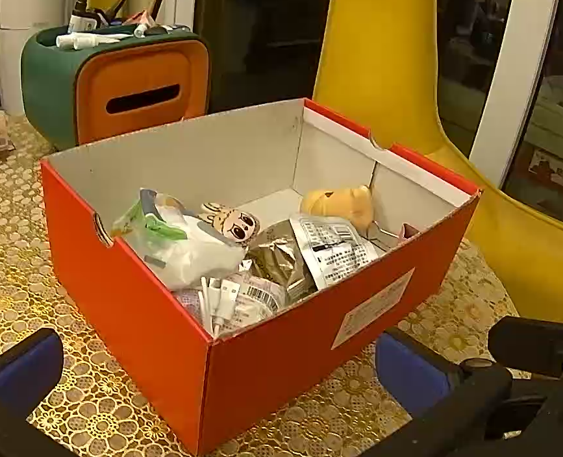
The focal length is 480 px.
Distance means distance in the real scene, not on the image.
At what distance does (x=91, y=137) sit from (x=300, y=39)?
187.1cm

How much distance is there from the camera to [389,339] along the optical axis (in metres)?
0.130

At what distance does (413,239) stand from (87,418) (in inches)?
9.27

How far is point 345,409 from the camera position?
31.6 centimetres

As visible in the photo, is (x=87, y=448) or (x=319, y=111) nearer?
(x=87, y=448)

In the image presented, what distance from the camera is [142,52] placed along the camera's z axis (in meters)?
0.472

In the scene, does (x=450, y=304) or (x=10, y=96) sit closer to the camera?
(x=450, y=304)

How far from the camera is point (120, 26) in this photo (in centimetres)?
51.6

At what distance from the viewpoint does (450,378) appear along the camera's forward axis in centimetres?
9.9

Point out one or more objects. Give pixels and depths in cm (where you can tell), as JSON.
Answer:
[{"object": "white cable", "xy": [218, 296]}, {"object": "small rabbit doll", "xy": [232, 222]}, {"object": "red shoebox", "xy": [290, 336], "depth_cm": 24.8}, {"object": "white plastic bag", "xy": [186, 245], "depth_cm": 31.5}, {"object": "tan plush toy", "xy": [339, 199], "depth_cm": 43.0}]

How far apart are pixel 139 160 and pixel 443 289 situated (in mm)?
297

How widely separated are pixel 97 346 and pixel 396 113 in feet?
1.492

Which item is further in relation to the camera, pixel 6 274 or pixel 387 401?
pixel 6 274

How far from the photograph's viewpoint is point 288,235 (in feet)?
1.240

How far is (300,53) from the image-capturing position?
7.143ft

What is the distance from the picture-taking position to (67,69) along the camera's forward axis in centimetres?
42.4

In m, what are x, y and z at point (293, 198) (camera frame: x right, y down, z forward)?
(0.013, -0.033, 0.530)

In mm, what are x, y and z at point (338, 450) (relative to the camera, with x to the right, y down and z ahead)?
(40, 141, 288)
